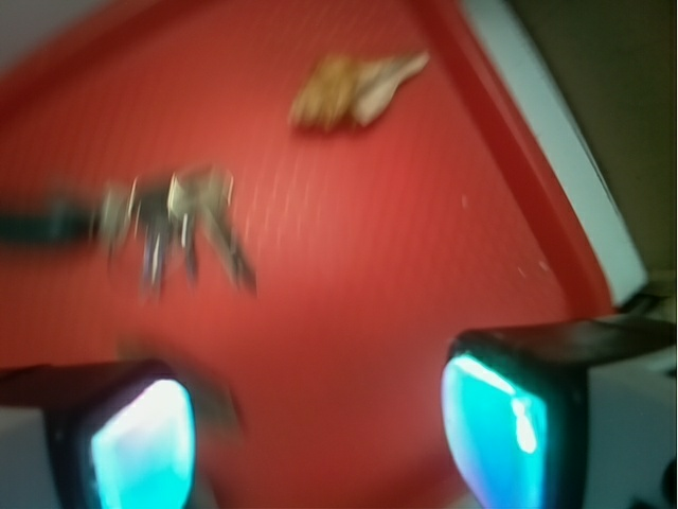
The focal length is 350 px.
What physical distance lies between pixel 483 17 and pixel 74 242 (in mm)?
256

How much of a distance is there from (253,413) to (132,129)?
0.157 metres

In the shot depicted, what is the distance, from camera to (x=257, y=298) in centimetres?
17.9

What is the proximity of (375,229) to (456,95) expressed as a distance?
0.286ft

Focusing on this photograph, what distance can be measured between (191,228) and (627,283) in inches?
10.25

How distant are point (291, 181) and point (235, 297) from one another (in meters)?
0.066

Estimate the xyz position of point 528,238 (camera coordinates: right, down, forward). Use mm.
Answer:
(116, -12, 192)

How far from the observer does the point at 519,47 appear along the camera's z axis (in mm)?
195

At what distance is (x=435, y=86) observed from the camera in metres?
0.187

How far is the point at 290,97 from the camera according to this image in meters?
0.180

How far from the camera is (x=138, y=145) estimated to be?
0.173 metres

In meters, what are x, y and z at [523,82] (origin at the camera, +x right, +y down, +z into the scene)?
(0.118, -0.104, 0.195)

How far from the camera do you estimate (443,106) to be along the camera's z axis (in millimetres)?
188

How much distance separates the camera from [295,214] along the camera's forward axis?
0.592ft

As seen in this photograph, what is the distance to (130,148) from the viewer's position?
0.173 m

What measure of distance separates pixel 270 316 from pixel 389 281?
6.5cm

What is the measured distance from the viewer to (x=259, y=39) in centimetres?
17.9

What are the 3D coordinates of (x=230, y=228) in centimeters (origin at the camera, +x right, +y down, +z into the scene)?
(-4.6, -1.6, 17.7)
